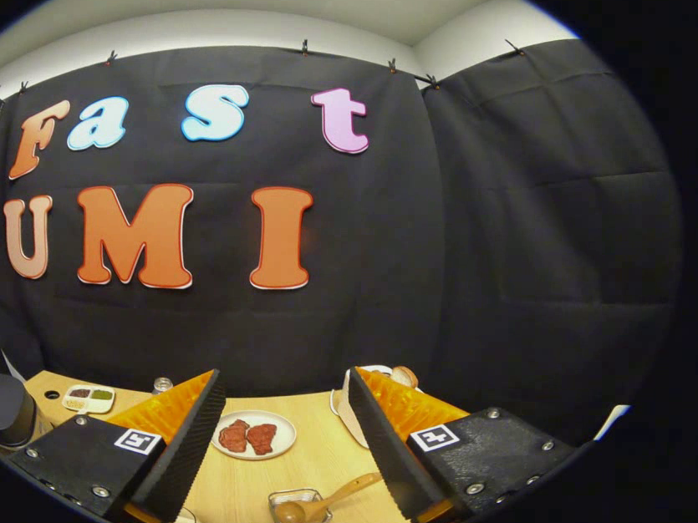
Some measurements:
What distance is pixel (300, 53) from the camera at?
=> ~67.5 cm.
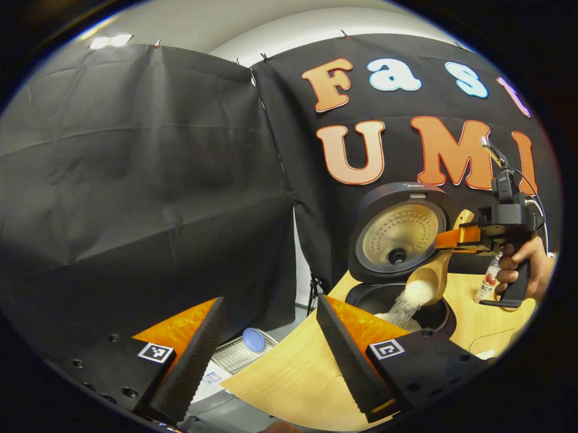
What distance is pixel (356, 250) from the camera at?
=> ~38.5 cm.
